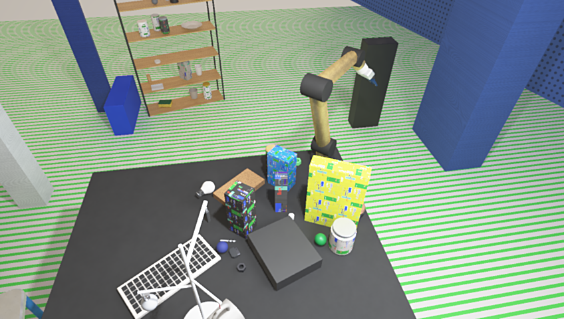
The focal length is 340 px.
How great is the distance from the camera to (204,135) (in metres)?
2.819

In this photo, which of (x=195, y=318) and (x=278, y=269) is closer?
(x=195, y=318)

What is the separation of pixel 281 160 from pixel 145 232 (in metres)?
0.565

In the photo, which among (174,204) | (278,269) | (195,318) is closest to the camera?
(195,318)

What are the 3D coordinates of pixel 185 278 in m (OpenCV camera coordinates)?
(-0.307, 0.382, 1.075)

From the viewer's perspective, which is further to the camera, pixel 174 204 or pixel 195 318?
pixel 174 204

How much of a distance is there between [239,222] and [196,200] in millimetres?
273

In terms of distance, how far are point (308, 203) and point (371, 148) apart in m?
1.654

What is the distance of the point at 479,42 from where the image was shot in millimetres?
2044

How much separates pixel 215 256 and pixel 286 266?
0.814ft

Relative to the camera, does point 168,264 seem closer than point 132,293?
No

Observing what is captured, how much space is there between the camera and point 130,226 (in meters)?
1.245

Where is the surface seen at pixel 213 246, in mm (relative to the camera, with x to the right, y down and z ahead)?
(-240, 308, 1184)

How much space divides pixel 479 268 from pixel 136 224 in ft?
6.050

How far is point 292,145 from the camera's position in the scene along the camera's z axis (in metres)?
2.736

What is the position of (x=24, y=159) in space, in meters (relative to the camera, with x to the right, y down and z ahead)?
(-1.560, 0.002, 2.041)

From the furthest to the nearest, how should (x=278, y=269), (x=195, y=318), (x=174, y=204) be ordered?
(x=174, y=204)
(x=278, y=269)
(x=195, y=318)

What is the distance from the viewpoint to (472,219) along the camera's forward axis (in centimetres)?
218.8

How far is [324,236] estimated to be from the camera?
117.7 cm

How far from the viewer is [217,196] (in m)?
1.325

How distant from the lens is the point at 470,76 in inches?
84.71

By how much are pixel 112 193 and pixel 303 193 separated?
0.779 metres

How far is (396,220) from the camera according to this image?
7.123 ft
